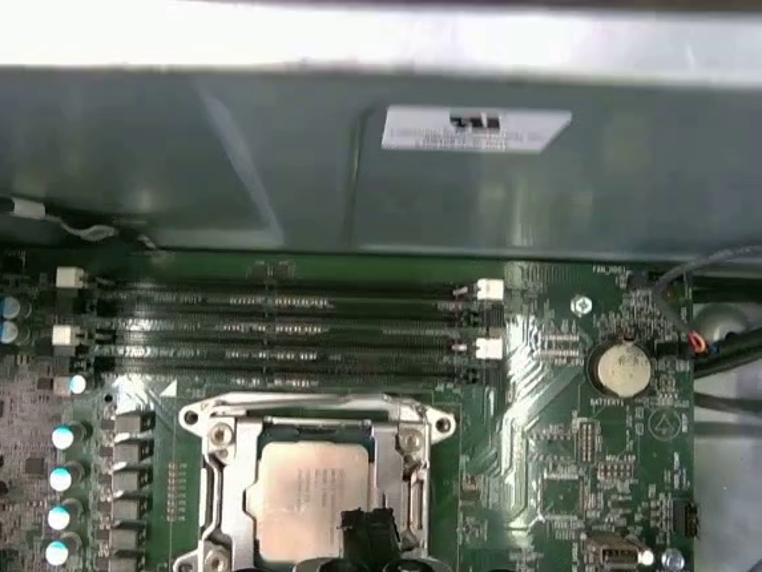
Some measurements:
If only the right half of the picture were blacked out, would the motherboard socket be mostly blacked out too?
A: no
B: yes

A

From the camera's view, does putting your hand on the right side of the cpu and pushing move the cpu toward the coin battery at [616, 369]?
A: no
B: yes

A

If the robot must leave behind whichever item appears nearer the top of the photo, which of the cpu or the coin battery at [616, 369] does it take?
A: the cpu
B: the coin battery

A

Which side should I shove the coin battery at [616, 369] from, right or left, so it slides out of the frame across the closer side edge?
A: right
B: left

B

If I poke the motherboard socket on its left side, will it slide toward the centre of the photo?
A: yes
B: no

A

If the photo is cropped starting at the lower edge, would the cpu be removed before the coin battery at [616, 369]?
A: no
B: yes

B

